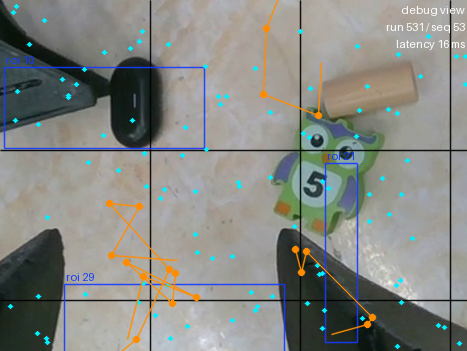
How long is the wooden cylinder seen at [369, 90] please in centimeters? 5.1
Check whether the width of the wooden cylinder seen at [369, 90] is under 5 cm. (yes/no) Yes
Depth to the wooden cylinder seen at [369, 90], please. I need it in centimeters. 30.5
